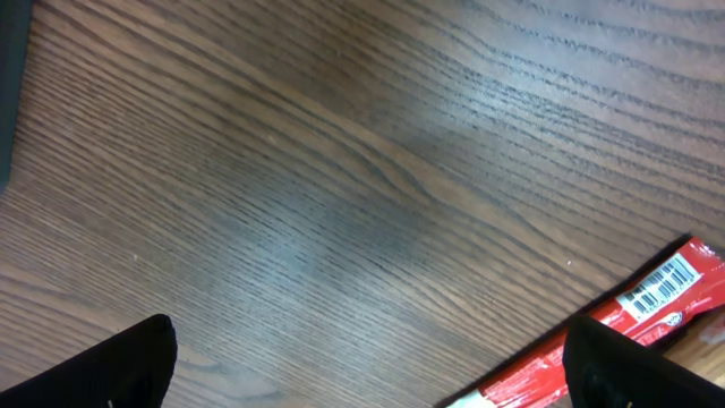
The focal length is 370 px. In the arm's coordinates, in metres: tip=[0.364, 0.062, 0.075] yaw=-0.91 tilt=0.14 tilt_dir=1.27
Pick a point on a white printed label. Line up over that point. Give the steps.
White printed label: pixel (665, 283)
Going straight down, the gripper lands at: (376, 218)
Offset right in the image ~ 0.132 m
Offset up in the image ~ -0.023 m
Image right, in the arm's axes = (cos(yaw), sin(yaw)) = (cos(-0.91), sin(-0.91)) = (0.614, -0.790)
Image up, in the arm's axes = (-sin(yaw), cos(yaw)) = (0.790, 0.614)
Move = offset right * image right + offset up * image up = 0.132 * (0.614, -0.790) + (-0.023) * (0.790, 0.614) = (0.063, -0.118) m
Target = tip + move = (0.364, 0.062) + (0.063, -0.118) = (0.427, -0.056) m
Length of the move = sqrt(0.063**2 + (-0.118)**2) = 0.134 m
Lined up already (within 0.02 m)? 0.134 >= 0.02, so no
